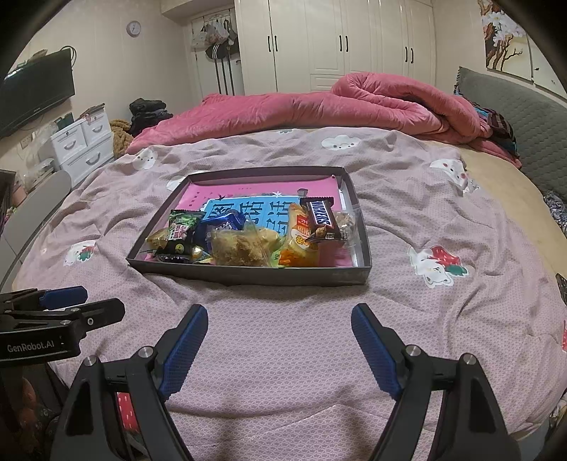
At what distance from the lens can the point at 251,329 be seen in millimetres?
202

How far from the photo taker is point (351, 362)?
0.528ft

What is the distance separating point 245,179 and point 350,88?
0.791 metres

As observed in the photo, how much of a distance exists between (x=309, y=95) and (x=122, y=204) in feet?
2.365

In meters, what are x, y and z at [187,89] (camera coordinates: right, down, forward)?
(-1.399, -2.391, 2.401)

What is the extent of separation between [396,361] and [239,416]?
0.138m

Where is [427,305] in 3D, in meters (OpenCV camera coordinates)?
(0.153, 0.059, 0.183)

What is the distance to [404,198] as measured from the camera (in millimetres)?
303

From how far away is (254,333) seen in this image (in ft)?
0.651

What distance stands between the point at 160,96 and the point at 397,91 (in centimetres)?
264.3

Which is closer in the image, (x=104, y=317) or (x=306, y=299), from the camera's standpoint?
(x=104, y=317)

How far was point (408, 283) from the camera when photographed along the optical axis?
0.672ft

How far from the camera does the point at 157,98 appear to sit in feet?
6.098

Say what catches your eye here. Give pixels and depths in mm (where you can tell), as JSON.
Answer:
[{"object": "grey headboard", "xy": [525, 117]}, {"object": "rolled pink quilt", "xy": [354, 106], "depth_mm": 634}, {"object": "green-black packet", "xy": [180, 230], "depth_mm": 232}, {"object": "shallow dark tray", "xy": [248, 275], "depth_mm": 223}, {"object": "orange packet", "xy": [299, 241], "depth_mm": 218}]

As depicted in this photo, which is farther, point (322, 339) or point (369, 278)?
point (369, 278)

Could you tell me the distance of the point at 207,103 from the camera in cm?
120.7

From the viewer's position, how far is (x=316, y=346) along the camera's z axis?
0.180 m

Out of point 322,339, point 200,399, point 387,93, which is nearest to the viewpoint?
point 200,399
